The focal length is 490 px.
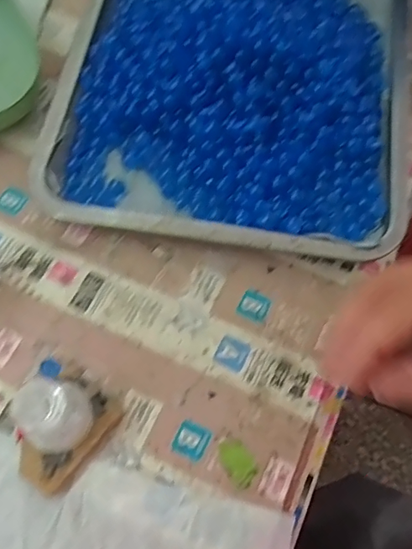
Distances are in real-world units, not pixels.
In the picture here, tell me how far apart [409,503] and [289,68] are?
1.183 ft

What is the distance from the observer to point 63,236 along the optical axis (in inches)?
13.79

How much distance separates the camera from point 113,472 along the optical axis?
282 millimetres

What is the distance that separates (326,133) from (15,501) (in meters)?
0.316

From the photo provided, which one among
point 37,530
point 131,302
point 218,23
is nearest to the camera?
point 37,530

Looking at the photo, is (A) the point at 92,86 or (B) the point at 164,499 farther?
(A) the point at 92,86

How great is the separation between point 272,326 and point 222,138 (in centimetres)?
14.0

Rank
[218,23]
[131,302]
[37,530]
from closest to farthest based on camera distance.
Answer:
[37,530]
[131,302]
[218,23]

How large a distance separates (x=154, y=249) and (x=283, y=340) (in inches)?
4.33

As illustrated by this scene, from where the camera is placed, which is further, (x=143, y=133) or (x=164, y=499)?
(x=143, y=133)

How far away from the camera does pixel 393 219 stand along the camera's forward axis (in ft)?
1.078

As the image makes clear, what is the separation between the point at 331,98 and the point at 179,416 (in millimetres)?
252

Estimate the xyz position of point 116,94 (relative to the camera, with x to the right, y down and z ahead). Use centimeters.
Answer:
(-6.6, -13.3, 37.3)

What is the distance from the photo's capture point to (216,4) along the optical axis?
382 millimetres

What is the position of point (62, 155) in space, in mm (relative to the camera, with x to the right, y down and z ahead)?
(-103, -85, 362)

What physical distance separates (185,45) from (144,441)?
0.914ft

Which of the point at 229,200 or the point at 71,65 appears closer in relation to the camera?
the point at 229,200

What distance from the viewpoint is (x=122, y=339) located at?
1.049 ft

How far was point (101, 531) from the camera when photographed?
0.271m

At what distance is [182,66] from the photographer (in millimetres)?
365

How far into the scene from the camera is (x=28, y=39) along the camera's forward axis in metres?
0.405

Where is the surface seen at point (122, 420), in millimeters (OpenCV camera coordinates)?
(-52, 90, 299)

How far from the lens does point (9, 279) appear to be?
338 mm
